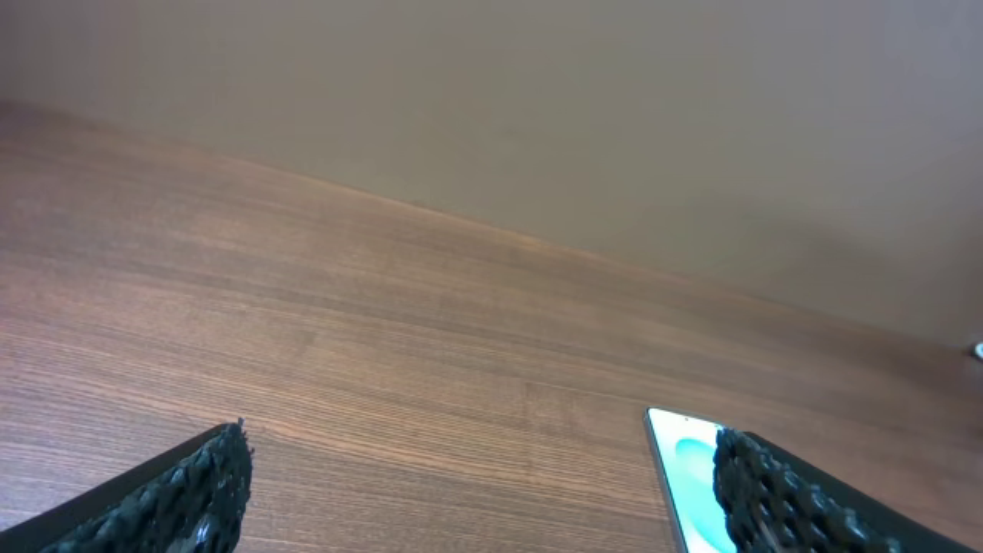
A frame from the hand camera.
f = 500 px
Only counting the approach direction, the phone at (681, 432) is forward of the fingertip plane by 219mm.
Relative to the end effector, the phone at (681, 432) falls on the right.
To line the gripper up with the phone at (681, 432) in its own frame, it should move 145mm right and 202mm down.
